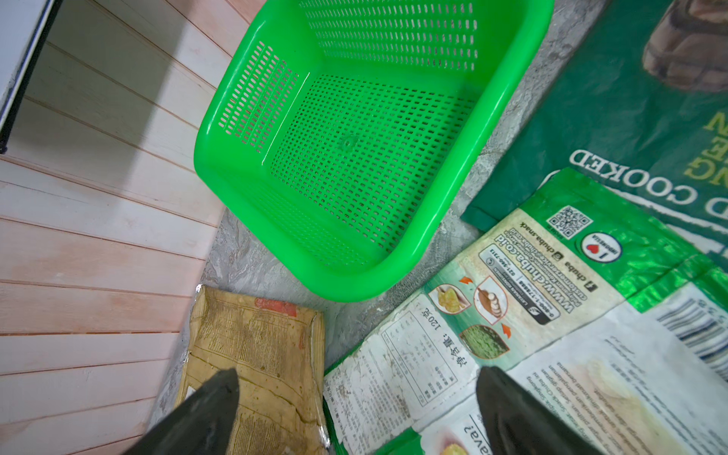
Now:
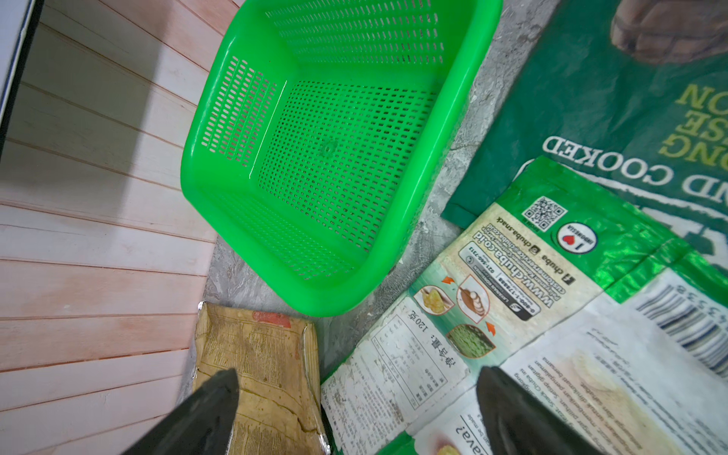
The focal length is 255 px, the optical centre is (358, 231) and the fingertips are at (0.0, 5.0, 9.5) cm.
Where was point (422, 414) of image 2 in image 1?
[429, 411]
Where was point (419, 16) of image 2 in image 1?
[459, 22]
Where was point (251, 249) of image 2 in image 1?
[267, 231]
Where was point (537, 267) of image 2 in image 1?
[559, 272]
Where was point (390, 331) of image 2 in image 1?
[401, 327]
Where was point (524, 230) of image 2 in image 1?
[548, 236]
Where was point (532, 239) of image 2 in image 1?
[556, 245]
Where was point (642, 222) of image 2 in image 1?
[667, 237]
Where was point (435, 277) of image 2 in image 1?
[453, 276]
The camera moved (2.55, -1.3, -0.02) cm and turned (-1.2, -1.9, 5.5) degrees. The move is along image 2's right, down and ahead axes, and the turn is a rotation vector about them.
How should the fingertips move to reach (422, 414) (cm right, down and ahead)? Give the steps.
Match in image 1: (429, 411)
Lens distortion: small
Without the rotation = (429, 411) rotated by (1.2, 1.9, -5.5) degrees = (454, 397)
Disparity in x = 454 - 422 = 32 px
Pixels from centre = 454 - 358 = 96 px
Depth = (focal length × move right - pixels from centre × move ahead) / disparity = (255 × 2.55 - 96 × (-0.02)) / 32 = (650.25 - (-1.92)) / 32 = 652.17 / 32 = 20.4 cm
Right of the camera ≈ 5.1 cm
Down from the camera ≈ 13.7 cm
Offset = (right, down, depth) - fingertips = (5.1, 13.7, 20.4) - (0.0, 5.0, 9.5) = (5.1, 8.7, 10.9) cm
Between the fingers? no
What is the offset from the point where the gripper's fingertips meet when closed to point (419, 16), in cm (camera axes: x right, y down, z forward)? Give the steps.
Match in image 1: (459, 22)
Lens distortion: small
Without the rotation = (459, 22) rotated by (1.2, 1.9, -5.5) degrees = (449, 1)
Disparity in x = 449 - 419 = 30 px
Pixels from centre = 449 - 358 = 91 px
Depth = (focal length × move right - pixels from centre × move ahead) / disparity = (255 × 2.55 - 91 × (-0.02)) / 30 = (650.25 - (-1.82)) / 30 = 652.07 / 30 = 21.7 cm
Right of the camera ≈ 5.2 cm
Down from the camera ≈ -17.1 cm
Offset = (right, down, depth) - fingertips = (5.2, -17.1, 21.7) - (0.0, 5.0, 9.5) = (5.2, -22.1, 12.2) cm
Between the fingers? no
